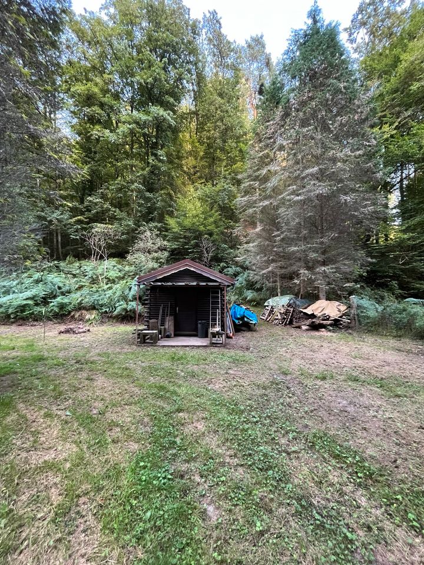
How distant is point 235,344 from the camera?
7.36m

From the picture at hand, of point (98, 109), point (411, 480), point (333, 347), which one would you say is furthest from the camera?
point (98, 109)

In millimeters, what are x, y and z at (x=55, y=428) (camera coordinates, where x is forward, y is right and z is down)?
(2951, -2034, 1897)

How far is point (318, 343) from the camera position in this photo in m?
7.38

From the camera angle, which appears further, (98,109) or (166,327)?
(98,109)

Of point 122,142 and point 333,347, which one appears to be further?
point 122,142

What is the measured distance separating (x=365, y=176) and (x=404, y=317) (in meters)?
6.53

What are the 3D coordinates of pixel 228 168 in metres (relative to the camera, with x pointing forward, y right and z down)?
(18.92, 1.39, -9.47)

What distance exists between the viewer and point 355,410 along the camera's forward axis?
3.49 meters

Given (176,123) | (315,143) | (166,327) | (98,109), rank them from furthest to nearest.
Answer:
1. (176,123)
2. (98,109)
3. (315,143)
4. (166,327)

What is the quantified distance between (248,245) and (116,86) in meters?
16.5

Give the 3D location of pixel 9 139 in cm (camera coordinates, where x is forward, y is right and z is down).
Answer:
(395, -351, -248)

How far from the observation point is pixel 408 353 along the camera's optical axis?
20.4 ft

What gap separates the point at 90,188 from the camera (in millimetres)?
17609

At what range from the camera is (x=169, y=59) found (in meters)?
19.0

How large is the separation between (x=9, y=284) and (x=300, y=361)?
12.9 m

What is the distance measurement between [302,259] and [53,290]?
40.0ft

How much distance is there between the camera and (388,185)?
13.1 m

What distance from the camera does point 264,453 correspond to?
261 centimetres

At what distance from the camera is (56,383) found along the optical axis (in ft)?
13.8

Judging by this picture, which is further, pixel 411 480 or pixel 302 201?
pixel 302 201

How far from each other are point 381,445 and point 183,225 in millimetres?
14500

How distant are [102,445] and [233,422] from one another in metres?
1.65
